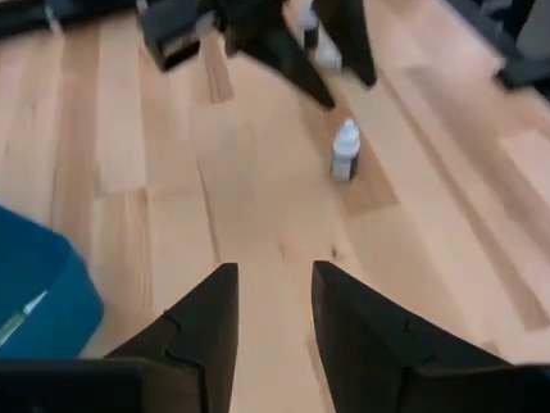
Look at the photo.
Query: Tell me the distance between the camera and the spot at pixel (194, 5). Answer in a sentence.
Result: It's 22.2 centimetres away.
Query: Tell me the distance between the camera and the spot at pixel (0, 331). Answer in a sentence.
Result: It's 25.8 centimetres away.
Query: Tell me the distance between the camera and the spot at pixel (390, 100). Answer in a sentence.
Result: It's 35.9 centimetres away.
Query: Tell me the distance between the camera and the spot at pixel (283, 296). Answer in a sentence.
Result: It's 26.2 centimetres away.
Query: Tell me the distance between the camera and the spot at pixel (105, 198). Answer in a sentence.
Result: It's 32.1 centimetres away.
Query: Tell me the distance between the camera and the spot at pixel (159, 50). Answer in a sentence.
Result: It's 22.3 centimetres away.
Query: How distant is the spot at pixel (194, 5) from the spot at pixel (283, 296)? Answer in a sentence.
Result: I get 17.7 centimetres.
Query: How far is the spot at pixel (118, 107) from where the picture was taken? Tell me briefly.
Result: About 38.7 centimetres from the camera.
